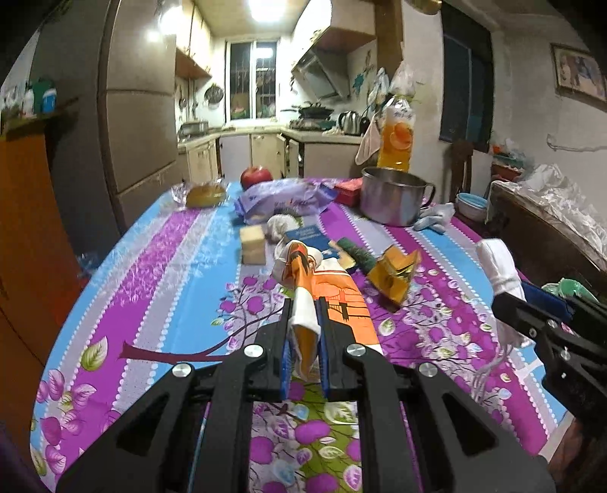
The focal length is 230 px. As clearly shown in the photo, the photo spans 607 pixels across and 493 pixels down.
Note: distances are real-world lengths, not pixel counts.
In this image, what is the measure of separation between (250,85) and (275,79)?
389mm

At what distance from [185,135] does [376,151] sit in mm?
2339

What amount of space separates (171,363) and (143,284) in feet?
0.484

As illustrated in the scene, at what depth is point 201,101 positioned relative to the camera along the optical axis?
2.573 metres

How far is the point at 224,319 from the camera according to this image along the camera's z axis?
0.776 ft

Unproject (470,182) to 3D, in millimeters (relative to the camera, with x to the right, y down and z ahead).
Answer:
(1362, -565, 1515)

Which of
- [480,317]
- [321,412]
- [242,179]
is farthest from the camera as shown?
[242,179]

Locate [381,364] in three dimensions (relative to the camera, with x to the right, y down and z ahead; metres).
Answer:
(0.026, 0.038, 0.069)

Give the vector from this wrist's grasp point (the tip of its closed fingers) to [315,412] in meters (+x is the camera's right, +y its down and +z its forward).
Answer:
(0.008, 0.096, 0.025)

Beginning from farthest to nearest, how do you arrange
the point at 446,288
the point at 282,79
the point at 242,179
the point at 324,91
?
the point at 282,79, the point at 324,91, the point at 242,179, the point at 446,288

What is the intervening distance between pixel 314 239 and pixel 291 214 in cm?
13.0

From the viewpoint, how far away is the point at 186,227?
41.5cm

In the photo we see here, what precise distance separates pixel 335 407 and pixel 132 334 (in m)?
0.228

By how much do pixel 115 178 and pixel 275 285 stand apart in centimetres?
67.8

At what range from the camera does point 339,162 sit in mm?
1615

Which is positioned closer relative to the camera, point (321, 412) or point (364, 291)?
point (321, 412)

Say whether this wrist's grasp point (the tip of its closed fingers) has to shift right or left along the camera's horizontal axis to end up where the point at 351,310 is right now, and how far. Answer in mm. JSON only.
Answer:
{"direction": "right", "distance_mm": 30}

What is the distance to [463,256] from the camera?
1.169 ft

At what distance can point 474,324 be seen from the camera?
22.5 centimetres

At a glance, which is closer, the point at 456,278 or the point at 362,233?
the point at 456,278

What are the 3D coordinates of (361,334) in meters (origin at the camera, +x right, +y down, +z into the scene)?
(0.035, 0.052, 0.135)

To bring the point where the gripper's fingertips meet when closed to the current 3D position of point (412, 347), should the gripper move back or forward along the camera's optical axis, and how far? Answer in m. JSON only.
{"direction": "forward", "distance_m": 0.078}

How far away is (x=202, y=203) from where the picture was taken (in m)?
0.483

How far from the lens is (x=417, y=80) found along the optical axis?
3.586ft

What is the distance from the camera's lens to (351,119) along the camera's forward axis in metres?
1.618

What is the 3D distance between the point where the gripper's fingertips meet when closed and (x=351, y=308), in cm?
3.6

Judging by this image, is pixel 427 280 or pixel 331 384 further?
pixel 427 280
